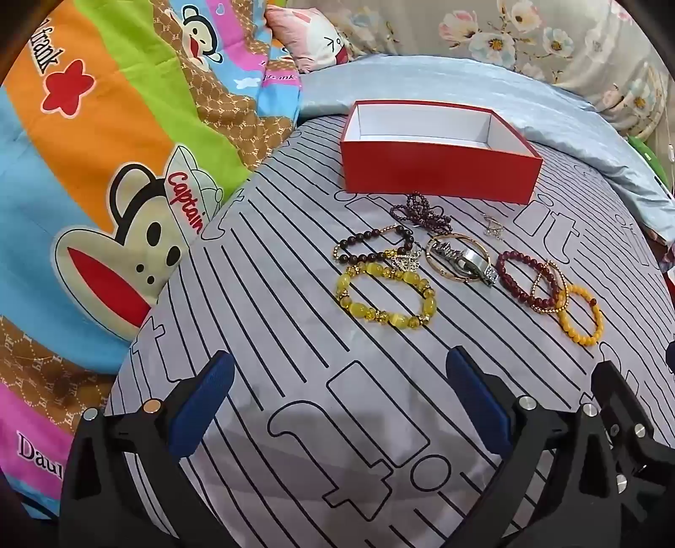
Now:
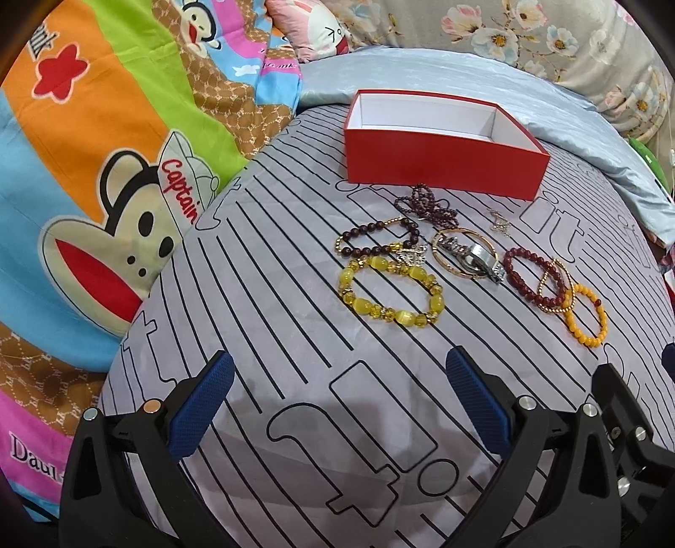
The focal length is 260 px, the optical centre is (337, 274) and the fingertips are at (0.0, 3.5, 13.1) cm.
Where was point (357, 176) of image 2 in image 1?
[354, 186]
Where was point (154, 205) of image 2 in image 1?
[161, 216]
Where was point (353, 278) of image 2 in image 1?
[350, 283]
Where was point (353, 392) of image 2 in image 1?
[349, 391]
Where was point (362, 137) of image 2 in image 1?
[359, 148]
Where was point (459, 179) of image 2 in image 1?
[454, 186]
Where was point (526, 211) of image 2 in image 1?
[520, 215]
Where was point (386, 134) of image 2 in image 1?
[383, 144]
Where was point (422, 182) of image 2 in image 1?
[417, 190]
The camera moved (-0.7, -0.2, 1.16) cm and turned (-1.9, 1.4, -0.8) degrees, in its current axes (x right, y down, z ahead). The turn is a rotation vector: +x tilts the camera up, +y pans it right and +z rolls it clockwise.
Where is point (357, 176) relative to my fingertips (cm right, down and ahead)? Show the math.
Match in image 1: (354, 186)
Lens distortion: small
Without the rotation = (354, 186) rotated by (1.9, -1.4, 0.8) degrees = (349, 177)
Shift in x = 349 − 357 = -8 px, too small to triangulate
Depth by eye ≈ 26.4 cm
Right of the camera ≈ 2.1 cm
Down from the camera ≈ -10.4 cm
From the fingertips = (right, down, depth) − fingertips = (2.1, -10.4, 26.4) − (0.0, 3.5, 13.1) = (2.1, -13.9, 13.3) cm
Between the fingers? no
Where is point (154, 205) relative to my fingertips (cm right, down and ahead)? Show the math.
Match in image 1: (161, 216)
Lens distortion: too large to triangulate
Depth by eye ≈ 21.5 cm
Right of the camera ≈ -19.1 cm
Down from the camera ≈ -7.2 cm
From the fingertips = (right, down, depth) − fingertips = (-19.1, -7.2, 21.5) − (0.0, 3.5, 13.1) = (-19.1, -10.7, 8.4) cm
Between the fingers? no
